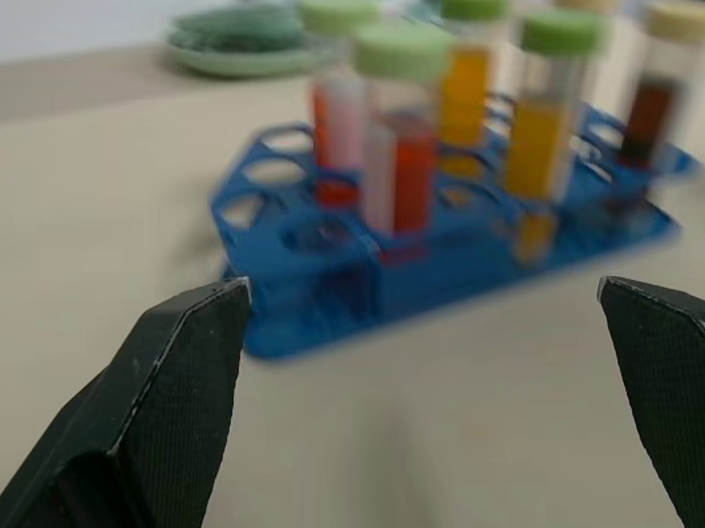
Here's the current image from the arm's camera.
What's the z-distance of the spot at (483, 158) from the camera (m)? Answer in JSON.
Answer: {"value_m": 0.258}
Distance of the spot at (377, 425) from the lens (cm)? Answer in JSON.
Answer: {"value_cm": 18.5}
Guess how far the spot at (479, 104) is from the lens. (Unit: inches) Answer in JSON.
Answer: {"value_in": 10.6}
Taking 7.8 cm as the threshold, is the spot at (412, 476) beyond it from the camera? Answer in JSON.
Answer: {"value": true}
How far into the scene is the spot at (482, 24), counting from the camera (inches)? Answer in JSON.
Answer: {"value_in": 9.6}
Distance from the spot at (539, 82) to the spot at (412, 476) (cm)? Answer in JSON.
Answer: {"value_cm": 15.5}
